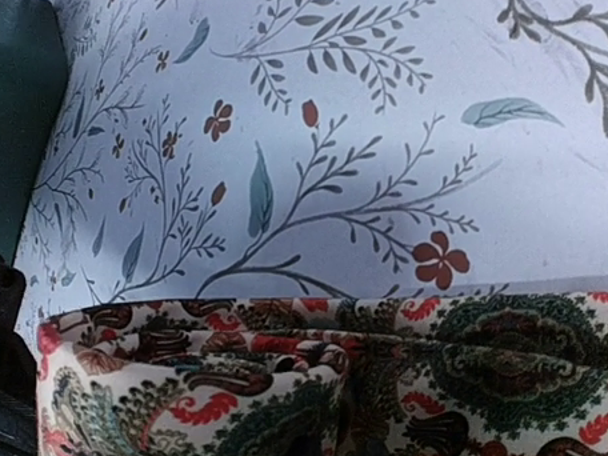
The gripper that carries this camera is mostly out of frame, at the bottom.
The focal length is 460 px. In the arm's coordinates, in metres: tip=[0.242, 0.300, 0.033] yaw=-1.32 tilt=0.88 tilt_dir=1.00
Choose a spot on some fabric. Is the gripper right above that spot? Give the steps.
Fabric: pixel (530, 416)
Spot straight below the gripper: (337, 451)
Offset right in the image ≈ 0.041 m
Offset up in the image ≈ 0.012 m
Image right, in the arm's axes = (cos(yaw), sin(yaw)) = (cos(-1.32), sin(-1.32)) = (0.248, -0.969)
Image up, in the arm's axes = (-sin(yaw), cos(yaw)) = (0.969, 0.248)
Move = offset right × image right + offset up × image up = 0.041 × (0.248, -0.969) + 0.012 × (0.969, 0.248) = (0.022, -0.037) m
Target = tip + move = (0.242, 0.300) + (0.022, -0.037) = (0.264, 0.263) m
Length of the move = √(0.022² + (-0.037)²) = 0.043 m
Lined up (within 0.02 m)? 0.043 ≥ 0.02, so no
